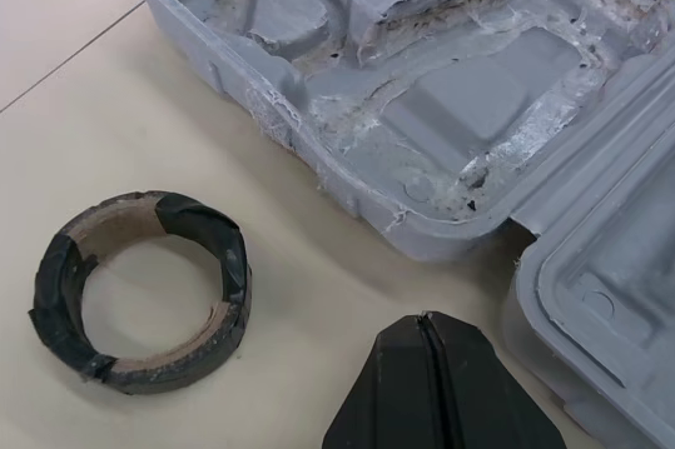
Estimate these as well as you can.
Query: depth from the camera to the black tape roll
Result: ~11cm
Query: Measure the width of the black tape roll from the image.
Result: ~5cm
